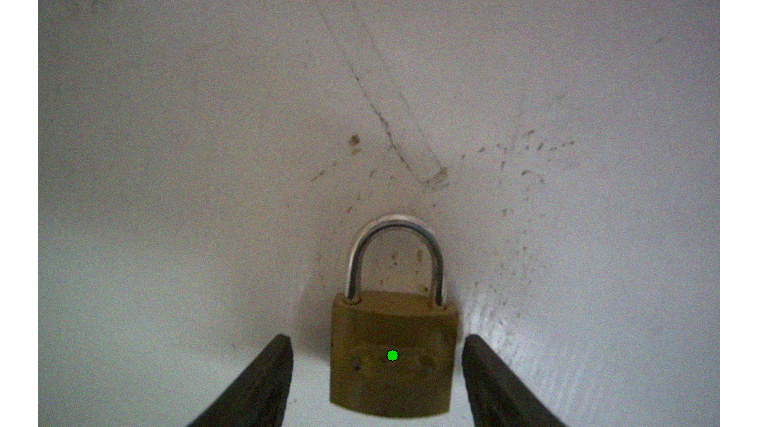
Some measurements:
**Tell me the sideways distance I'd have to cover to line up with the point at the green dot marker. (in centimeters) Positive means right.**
0.6

